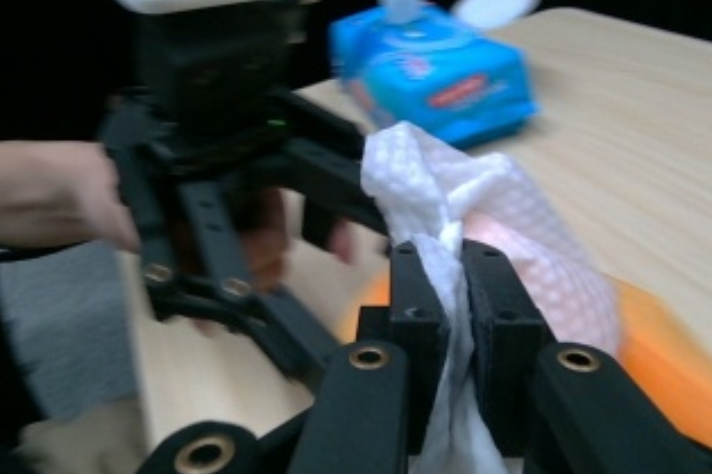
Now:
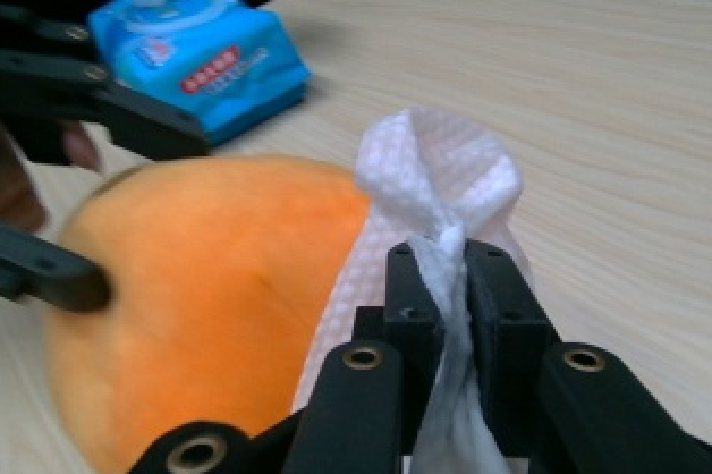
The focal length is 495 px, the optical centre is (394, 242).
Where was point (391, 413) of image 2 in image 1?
on the gripper
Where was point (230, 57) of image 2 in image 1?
[476, 83]
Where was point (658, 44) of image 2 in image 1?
out of view
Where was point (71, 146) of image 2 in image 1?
moved
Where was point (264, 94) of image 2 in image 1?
[492, 120]
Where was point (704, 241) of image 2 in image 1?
out of view
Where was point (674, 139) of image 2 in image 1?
out of view
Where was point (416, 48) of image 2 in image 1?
[629, 104]
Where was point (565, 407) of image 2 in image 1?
on the gripper
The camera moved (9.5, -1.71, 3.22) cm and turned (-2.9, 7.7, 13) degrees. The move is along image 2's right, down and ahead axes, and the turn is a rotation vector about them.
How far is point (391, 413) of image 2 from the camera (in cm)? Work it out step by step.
In image 1: it moves with the camera, so can't triangulate
Depth by eye ≈ 5.7 cm
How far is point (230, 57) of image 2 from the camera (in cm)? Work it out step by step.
In image 1: (476, 83)
Lens distortion: small
With the camera's turn undone = (476, 83) rotated by (2.9, -7.7, -13) degrees = (369, 49)
Shift in x = 369 − 230 = 139 px
Pixels from centre = 369 − 394 = -25 px
Depth = (focal length × move right − pixels from centre × move ahead) ÷ shift = (495 × 9.5 − (-25) × 3.22) ÷ 139 = (4702.5 − (-80.5)) ÷ 139 = 4783 ÷ 139 = 34.4 cm
